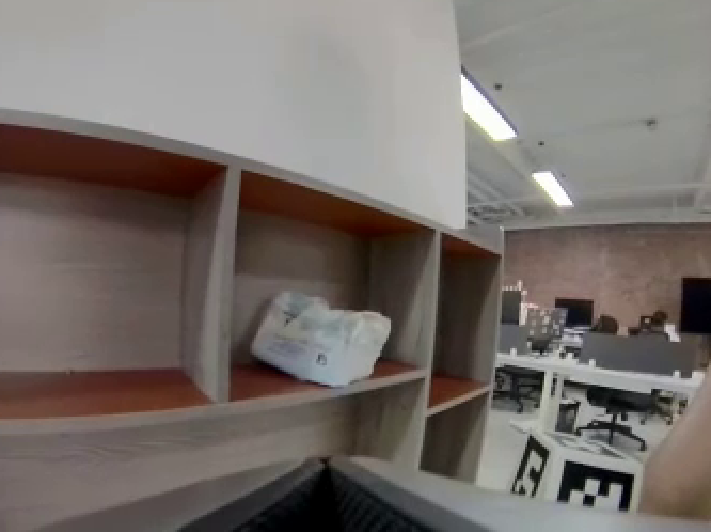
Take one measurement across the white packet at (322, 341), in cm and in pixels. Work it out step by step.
Real size: about 15.4 cm
Opposite edges: (259, 326), (379, 356)
Size in the image = sqrt((379 - 259)^2 + (356 - 326)^2) = 124 px
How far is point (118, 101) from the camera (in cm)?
28.5
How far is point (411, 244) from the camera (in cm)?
47.3
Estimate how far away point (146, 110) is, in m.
0.305
